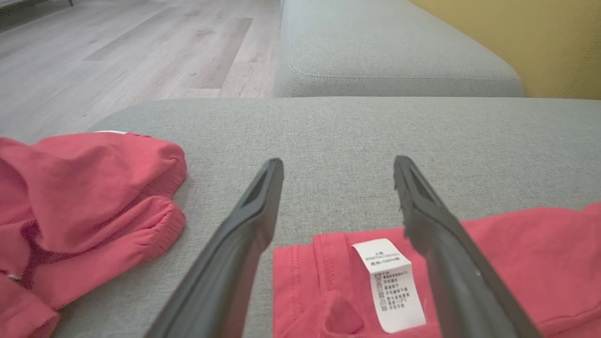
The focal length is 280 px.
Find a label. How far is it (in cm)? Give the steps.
Pixel: (389, 282)
Opposite edges: (372, 290), (413, 276)
Size in pixels = √((413 - 372)² + (290 - 276)²) = 43 px
Actual size ≈ 2.5 cm
Distance from the camera = focal length × actual size / size in pixels = 280 × 2.5 / 43 = 16.3 cm
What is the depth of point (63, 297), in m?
0.148
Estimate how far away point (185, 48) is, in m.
1.546
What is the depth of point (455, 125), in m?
0.344
